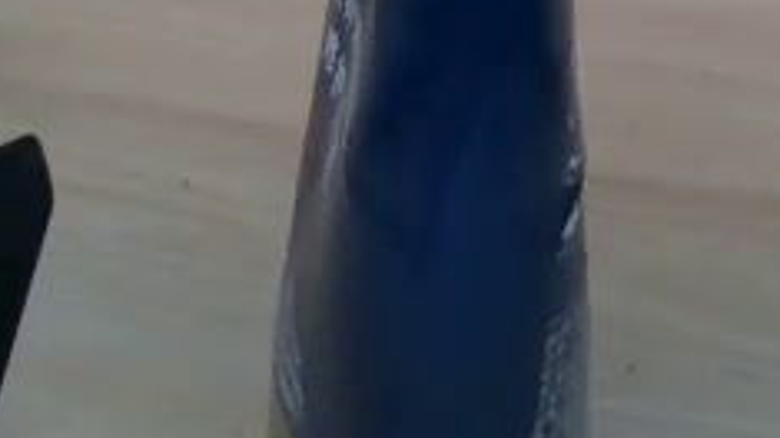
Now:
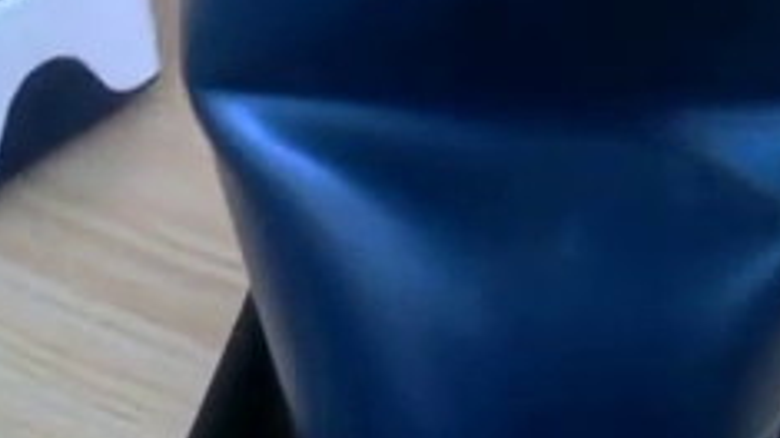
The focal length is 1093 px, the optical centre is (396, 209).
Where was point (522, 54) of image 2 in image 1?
moved
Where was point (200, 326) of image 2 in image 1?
out of view
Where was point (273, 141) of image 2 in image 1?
moved
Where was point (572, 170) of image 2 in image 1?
moved
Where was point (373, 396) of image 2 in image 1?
on the gripper
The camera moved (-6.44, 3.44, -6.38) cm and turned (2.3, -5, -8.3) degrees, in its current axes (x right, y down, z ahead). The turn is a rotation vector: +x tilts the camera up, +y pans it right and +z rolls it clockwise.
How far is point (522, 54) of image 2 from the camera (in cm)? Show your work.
In image 1: it moved, so can't triangulate
Depth by eye ≈ 4.7 cm
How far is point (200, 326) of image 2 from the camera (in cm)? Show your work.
In image 1: out of view, so can't triangulate
Depth by eye ≈ 31.0 cm
